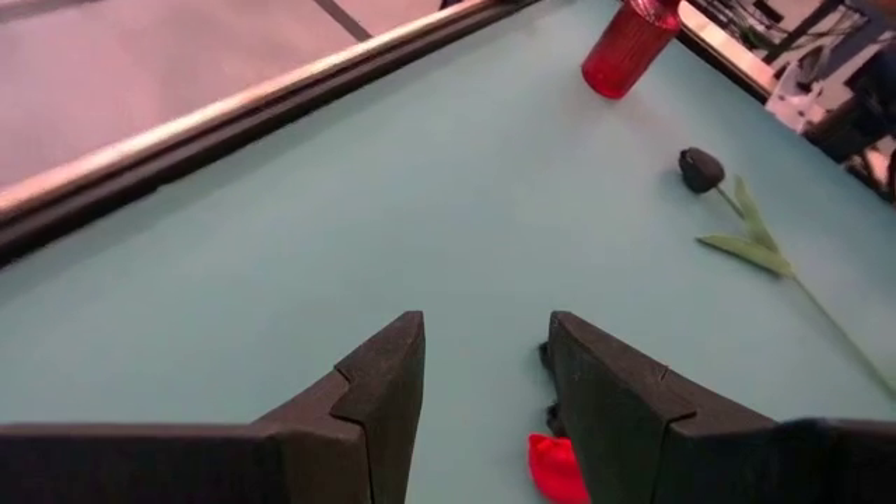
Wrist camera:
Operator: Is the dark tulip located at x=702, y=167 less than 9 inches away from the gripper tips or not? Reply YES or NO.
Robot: NO
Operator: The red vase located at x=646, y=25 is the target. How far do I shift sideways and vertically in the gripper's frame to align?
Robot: You'd move 17.1 centimetres to the right and 11.4 centimetres up.
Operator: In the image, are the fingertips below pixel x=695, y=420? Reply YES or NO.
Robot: NO.
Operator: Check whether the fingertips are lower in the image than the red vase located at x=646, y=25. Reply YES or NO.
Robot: YES.
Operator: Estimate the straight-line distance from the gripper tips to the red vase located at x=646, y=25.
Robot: 42.7 centimetres in a straight line.
